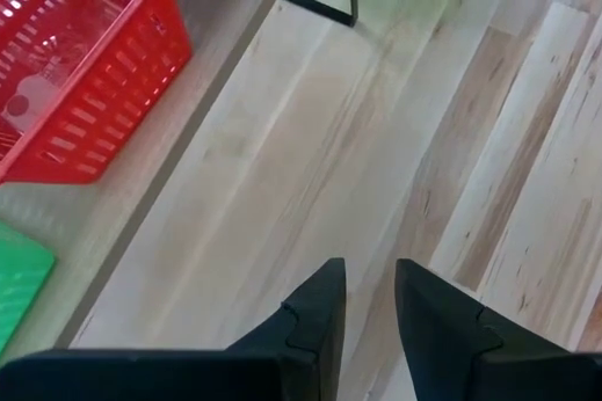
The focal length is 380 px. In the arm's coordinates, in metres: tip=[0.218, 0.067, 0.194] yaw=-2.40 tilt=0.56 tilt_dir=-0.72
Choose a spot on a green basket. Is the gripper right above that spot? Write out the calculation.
Green basket: at (11, 262)
Going straight down, the gripper lands at: (372, 285)
Gap right in the image ≈ -0.152 m
Gap up in the image ≈ 0.008 m
Image right, in the arm's axes = (cos(yaw), sin(yaw)) = (cos(-2.40), sin(-2.40)) = (-0.737, -0.675)
Image up, in the arm's axes = (-sin(yaw), cos(yaw)) = (0.675, -0.737)
Move = gap right × image right + gap up × image up = -0.152 × (-0.737, -0.675) + 0.008 × (0.675, -0.737) = (0.117, 0.097) m
Goal = tip + move = (0.218, 0.067) + (0.117, 0.097) = (0.335, 0.164) m
Length of the move = √(0.117² + 0.097²) = 0.152 m
Lined up (within 0.02 m)? 0.152 ≥ 0.02, so no
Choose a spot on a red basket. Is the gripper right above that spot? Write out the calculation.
Red basket: at (109, 42)
Going straight down, the gripper lands at: (372, 285)
Gap right in the image ≈ -0.100 m
Gap up in the image ≈ 0.089 m
Image right, in the arm's axes = (cos(yaw), sin(yaw)) = (cos(-2.40), sin(-2.40)) = (-0.737, -0.675)
Image up, in the arm's axes = (-sin(yaw), cos(yaw)) = (0.675, -0.737)
Move = gap right × image right + gap up × image up = -0.100 × (-0.737, -0.675) + 0.089 × (0.675, -0.737) = (0.134, 0.002) m
Goal = tip + move = (0.218, 0.067) + (0.134, 0.002) = (0.352, 0.069) m
Length of the move = √(0.134² + 0.002²) = 0.134 m
Lined up (within 0.02 m)? 0.134 ≥ 0.02, so no
